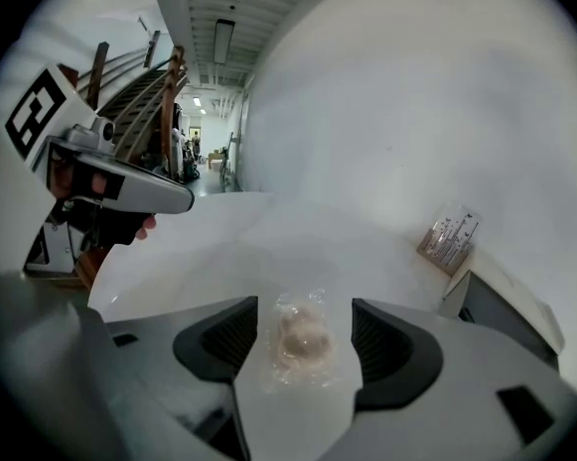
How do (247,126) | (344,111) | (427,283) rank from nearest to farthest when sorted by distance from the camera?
(427,283)
(344,111)
(247,126)

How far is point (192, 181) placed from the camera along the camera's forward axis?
269.0 cm

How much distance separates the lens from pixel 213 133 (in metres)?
3.292

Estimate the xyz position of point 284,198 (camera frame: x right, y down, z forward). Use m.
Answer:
(-0.013, -0.098, 0.453)

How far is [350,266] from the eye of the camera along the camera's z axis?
22.0 cm

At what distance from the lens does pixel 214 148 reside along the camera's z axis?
3411 millimetres

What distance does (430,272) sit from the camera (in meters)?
0.222

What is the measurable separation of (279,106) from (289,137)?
1.264 feet

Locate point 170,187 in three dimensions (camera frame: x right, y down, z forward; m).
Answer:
(-0.105, -0.037, 0.112)

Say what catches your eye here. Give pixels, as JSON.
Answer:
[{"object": "clear pouch", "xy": [303, 340]}]

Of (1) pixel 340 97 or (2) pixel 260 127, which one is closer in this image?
(1) pixel 340 97

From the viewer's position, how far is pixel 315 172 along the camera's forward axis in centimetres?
66.2

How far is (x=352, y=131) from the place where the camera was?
1.458 ft

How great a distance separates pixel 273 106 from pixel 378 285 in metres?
1.451

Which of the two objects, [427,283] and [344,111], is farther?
[344,111]

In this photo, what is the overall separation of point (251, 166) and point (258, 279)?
73.86 inches

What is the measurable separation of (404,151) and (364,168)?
139mm

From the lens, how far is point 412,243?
0.315 meters
